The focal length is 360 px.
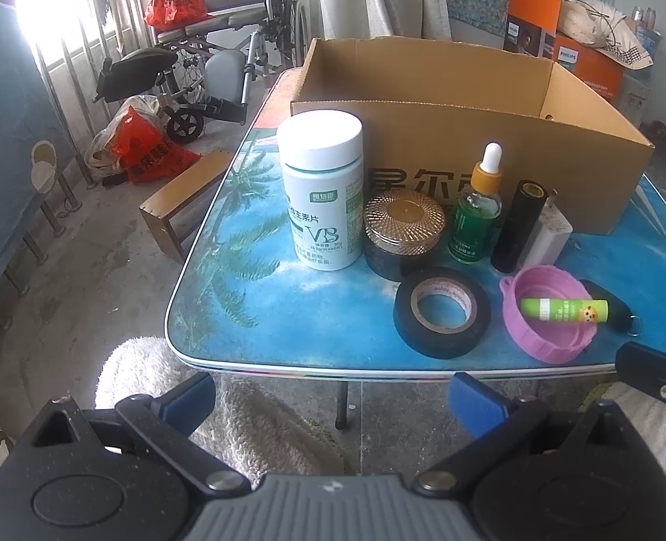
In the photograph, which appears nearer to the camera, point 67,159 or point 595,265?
point 595,265

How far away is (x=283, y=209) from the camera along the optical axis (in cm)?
32.8

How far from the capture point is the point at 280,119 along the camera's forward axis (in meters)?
0.449

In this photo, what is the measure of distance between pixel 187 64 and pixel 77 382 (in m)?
1.474

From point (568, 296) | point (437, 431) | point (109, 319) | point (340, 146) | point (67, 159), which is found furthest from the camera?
point (67, 159)

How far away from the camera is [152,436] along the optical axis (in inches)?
2.66

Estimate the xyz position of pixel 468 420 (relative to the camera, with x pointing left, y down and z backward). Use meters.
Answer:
(-0.046, 0.050, -0.109)

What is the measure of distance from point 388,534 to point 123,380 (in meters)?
0.272

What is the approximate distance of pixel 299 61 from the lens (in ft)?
4.648

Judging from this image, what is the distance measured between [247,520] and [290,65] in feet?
5.425

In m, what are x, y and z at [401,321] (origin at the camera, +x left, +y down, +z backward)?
(-0.044, 0.033, -0.230)

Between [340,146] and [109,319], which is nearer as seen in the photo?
[340,146]

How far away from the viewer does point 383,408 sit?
68.1cm

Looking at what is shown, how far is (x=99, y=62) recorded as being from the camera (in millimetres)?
1224

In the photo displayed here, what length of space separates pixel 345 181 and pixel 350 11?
4.251 feet

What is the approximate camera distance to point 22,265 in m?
0.934

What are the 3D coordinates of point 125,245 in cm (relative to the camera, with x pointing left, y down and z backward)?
(66.1, -8.8, -101.7)

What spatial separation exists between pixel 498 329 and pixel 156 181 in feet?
4.403

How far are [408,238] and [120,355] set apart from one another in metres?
0.256

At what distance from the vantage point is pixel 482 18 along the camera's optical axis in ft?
5.009

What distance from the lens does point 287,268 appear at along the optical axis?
0.920 feet

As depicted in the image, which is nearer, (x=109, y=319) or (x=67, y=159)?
(x=109, y=319)

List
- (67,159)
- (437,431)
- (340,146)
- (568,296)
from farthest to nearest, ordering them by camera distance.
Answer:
(67,159)
(437,431)
(568,296)
(340,146)
